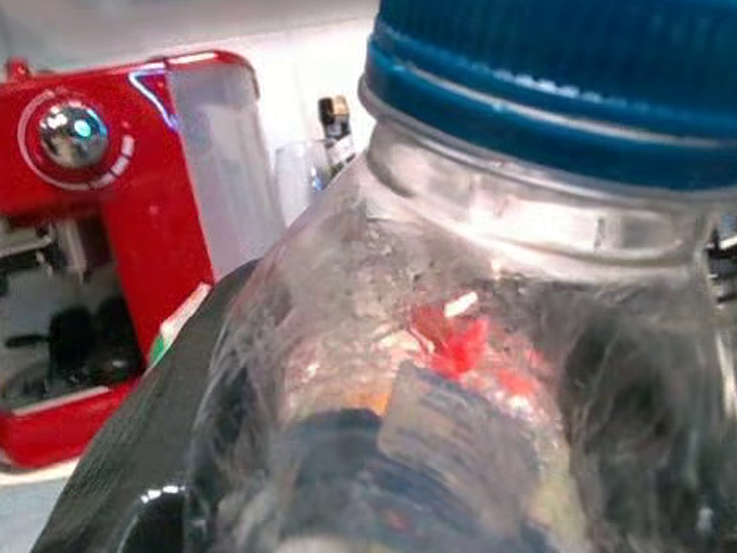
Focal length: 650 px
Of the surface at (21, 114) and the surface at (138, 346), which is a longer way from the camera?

The surface at (138, 346)

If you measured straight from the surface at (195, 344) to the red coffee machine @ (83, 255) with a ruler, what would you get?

Around 0.511 m

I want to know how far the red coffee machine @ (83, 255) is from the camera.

Around 0.538 m

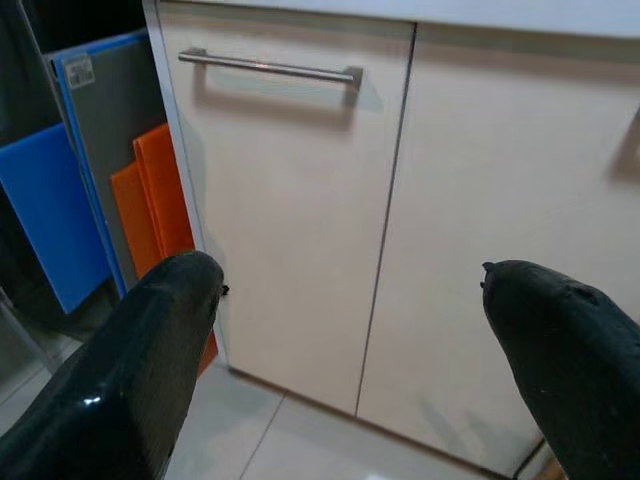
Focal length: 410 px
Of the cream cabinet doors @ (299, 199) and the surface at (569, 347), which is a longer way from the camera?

The cream cabinet doors @ (299, 199)

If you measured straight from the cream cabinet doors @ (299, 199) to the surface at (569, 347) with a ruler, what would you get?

Around 0.450 m

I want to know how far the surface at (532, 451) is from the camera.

Around 0.633 m

